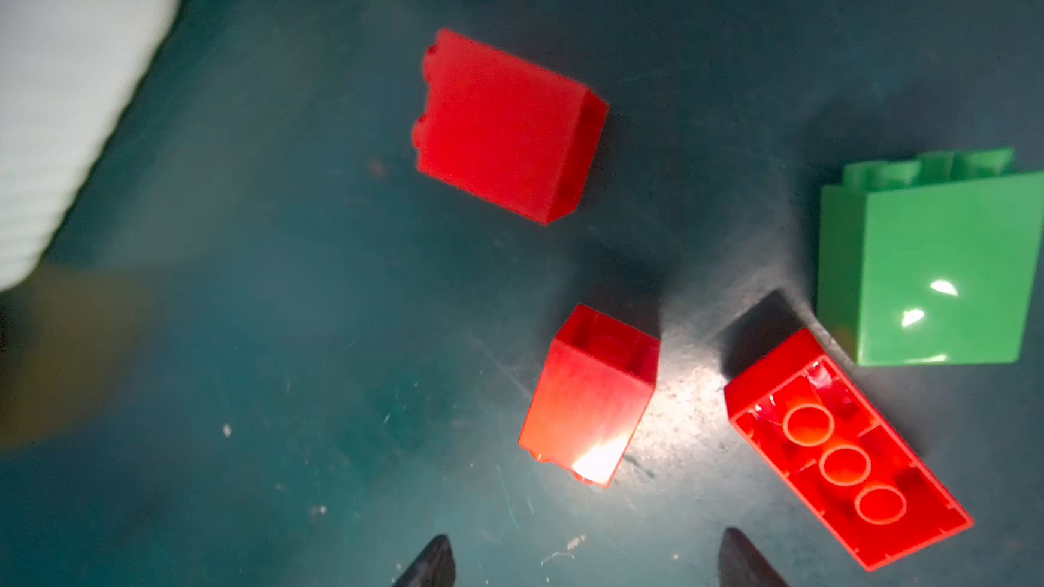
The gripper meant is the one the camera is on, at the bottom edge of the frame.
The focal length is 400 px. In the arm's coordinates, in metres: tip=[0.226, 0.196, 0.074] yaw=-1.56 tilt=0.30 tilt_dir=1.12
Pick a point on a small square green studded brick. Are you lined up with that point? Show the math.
Small square green studded brick: pixel (932, 224)
Where the gripper would land: (601, 462)
Gap right in the picture ~ 0.070 m
Gap up in the picture ~ 0.069 m
Picture right, in the arm's axes = (cos(yaw), sin(yaw)) = (cos(-1.56), sin(-1.56)) = (0.011, -1.000)
Picture up, in the arm's axes = (-sin(yaw), cos(yaw)) = (1.000, 0.011)
Move = gap right * picture right + gap up * picture up = 0.070 * (0.011, -1.000) + 0.069 * (1.000, 0.011) = (0.070, -0.069) m
Target = tip + move = (0.226, 0.196) + (0.070, -0.069) = (0.296, 0.127) m
Length of the move = sqrt(0.070**2 + (-0.069)**2) = 0.098 m
Lined up (within 0.02 m)? 0.098 >= 0.02, so no
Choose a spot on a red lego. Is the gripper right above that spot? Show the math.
Red lego: pixel (800, 411)
Where the gripper would land: (601, 462)
Gap right in the picture ~ 0.056 m
Gap up in the picture ~ 0.017 m
Picture right, in the arm's axes = (cos(yaw), sin(yaw)) = (cos(-1.56), sin(-1.56)) = (0.011, -1.000)
Picture up, in the arm's axes = (-sin(yaw), cos(yaw)) = (1.000, 0.011)
Move = gap right * picture right + gap up * picture up = 0.056 * (0.011, -1.000) + 0.017 * (1.000, 0.011) = (0.018, -0.056) m
Target = tip + move = (0.226, 0.196) + (0.018, -0.056) = (0.244, 0.140) m
Length of the move = sqrt(0.018**2 + (-0.056)**2) = 0.059 m
Lined up (within 0.02 m)? 0.059 >= 0.02, so no
